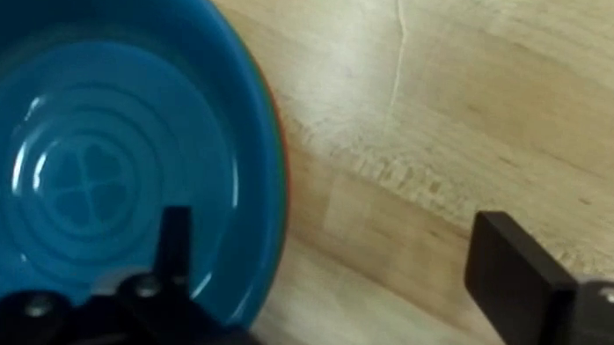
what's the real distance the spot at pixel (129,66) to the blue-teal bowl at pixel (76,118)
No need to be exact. 2 cm
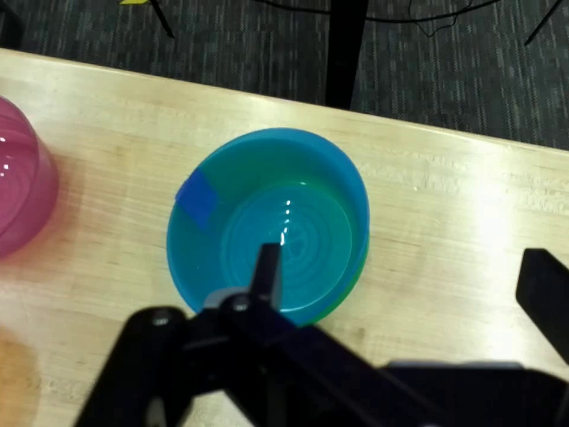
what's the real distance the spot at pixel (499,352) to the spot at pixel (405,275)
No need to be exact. 8 cm
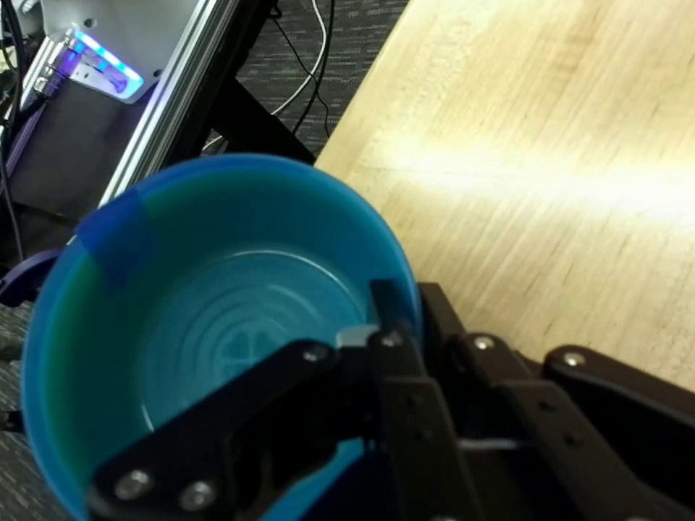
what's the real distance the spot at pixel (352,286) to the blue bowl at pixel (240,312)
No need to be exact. 4 cm
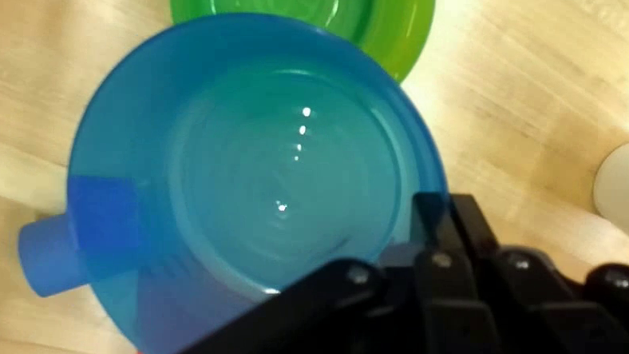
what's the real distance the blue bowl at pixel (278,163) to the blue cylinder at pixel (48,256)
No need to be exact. 16 cm
